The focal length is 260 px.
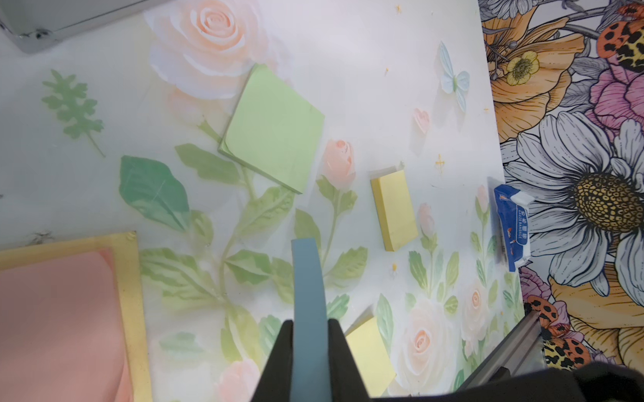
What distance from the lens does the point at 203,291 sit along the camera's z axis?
0.17 metres

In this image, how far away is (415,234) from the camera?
0.32 meters

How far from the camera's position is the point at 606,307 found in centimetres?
51.0

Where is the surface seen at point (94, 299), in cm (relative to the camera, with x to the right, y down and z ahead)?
(-11.0, 4.4, 12.2)

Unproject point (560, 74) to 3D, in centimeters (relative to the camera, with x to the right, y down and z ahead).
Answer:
(47.7, -23.7, 52.3)

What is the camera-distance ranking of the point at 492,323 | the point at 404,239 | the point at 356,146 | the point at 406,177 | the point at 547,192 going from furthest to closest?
the point at 547,192 > the point at 492,323 > the point at 406,177 > the point at 404,239 > the point at 356,146

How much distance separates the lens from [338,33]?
27.8 cm

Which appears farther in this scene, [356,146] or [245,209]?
[356,146]

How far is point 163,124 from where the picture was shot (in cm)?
16.6

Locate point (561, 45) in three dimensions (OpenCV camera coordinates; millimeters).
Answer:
(475, -291, 517)

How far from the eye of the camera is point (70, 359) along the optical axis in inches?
4.61

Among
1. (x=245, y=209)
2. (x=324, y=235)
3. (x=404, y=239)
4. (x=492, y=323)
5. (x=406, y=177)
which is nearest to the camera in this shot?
(x=245, y=209)

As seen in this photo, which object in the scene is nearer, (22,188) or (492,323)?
(22,188)

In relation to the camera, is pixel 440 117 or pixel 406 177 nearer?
pixel 406 177

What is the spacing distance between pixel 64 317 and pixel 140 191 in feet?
0.23

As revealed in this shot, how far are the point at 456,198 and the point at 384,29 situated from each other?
25.5cm

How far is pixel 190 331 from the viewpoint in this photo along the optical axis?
168 mm

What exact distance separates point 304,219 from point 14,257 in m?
0.17

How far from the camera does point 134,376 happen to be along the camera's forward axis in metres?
0.14

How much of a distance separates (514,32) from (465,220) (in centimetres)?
45.6

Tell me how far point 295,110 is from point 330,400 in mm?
207

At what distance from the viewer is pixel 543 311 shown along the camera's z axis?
584 mm

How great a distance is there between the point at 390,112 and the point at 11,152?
32.6 cm
